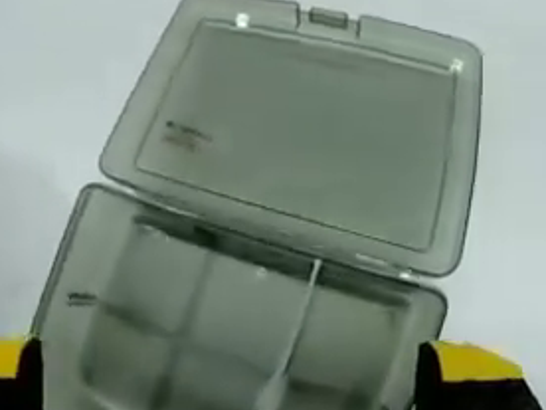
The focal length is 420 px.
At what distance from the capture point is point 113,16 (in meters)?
0.254

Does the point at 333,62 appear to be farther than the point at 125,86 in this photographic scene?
No

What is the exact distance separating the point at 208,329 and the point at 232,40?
0.486 ft

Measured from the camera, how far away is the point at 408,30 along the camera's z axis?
18.9cm

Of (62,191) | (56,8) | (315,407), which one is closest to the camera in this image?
(315,407)

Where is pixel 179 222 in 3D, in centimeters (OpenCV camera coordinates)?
(-4.8, 1.0, 21.3)

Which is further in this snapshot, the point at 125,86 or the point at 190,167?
the point at 125,86

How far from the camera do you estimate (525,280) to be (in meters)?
0.186

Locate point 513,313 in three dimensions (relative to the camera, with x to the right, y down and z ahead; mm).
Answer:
(122, 57, 183)

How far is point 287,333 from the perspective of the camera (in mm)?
195

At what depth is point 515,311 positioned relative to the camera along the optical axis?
0.183m

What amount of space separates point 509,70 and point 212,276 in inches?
8.03

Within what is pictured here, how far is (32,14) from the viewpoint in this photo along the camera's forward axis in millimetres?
268

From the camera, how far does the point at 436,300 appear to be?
0.149m

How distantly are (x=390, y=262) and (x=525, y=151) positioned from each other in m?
0.112

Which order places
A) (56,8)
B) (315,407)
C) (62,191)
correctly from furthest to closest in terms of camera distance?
(56,8) → (62,191) → (315,407)

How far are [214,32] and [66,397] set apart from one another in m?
0.220

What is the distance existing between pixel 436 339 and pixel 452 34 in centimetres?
17.4

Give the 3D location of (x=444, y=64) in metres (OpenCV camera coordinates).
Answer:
(0.087, -0.067, 0.189)

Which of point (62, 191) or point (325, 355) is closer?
point (325, 355)

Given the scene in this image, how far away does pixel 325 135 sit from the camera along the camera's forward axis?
7.48 inches

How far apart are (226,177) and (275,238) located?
1.47 inches

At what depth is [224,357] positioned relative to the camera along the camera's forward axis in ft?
0.642
